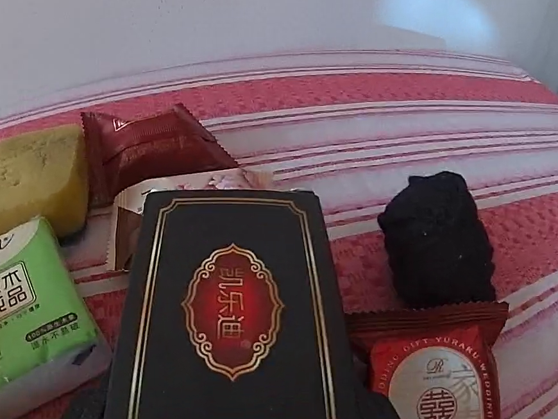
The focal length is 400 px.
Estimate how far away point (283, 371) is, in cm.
8.4
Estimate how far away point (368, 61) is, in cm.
32.0
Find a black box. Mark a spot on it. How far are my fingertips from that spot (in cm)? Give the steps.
Where the fingertips would meet: pixel (225, 356), depth ≈ 13.1 cm
Black box: pixel (231, 399), depth ≈ 8.0 cm
Ahead = object depth − fingertip depth = 8.0 − 13.1 = -5.1 cm
Right of the fingertips ≈ 0.1 cm
Down from the fingertips ≈ -0.4 cm
Total distance = √(ahead² + right² + down²) = √((-5.1)² + 0.1² + (-0.4)²) = 5.1 cm
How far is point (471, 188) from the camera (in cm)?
20.3
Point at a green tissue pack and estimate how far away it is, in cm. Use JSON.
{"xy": [32, 341], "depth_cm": 11.5}
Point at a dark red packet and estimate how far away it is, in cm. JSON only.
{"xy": [164, 144], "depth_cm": 18.9}
